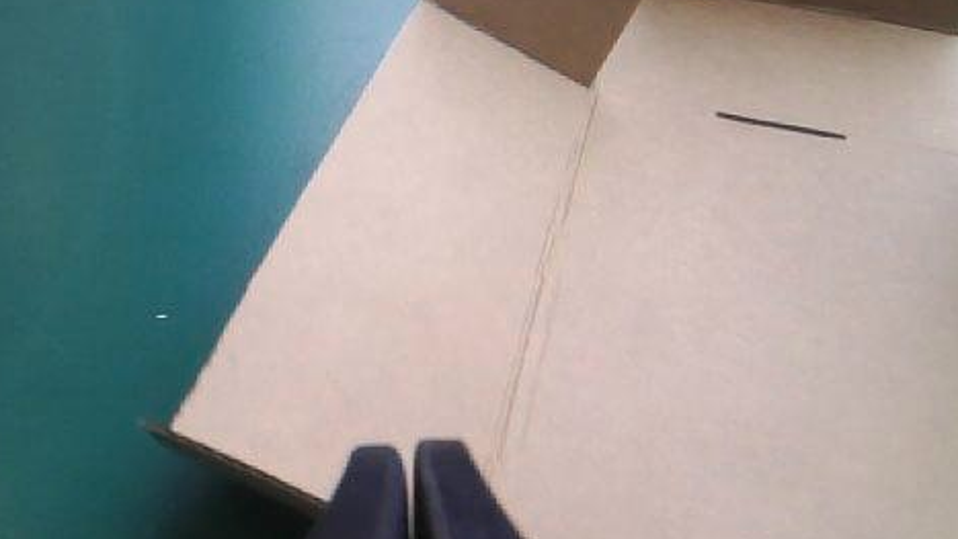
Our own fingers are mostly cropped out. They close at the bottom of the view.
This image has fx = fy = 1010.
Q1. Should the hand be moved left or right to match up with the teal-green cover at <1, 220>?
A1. Left

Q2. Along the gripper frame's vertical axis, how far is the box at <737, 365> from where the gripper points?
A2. Down 8.1 cm

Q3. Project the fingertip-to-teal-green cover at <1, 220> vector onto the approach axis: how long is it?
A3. 30.8 cm

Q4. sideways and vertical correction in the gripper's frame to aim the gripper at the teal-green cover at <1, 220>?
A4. Left 16.8 cm; down 6.9 cm

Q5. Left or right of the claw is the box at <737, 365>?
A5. Right

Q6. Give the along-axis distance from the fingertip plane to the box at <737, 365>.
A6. 19.6 cm

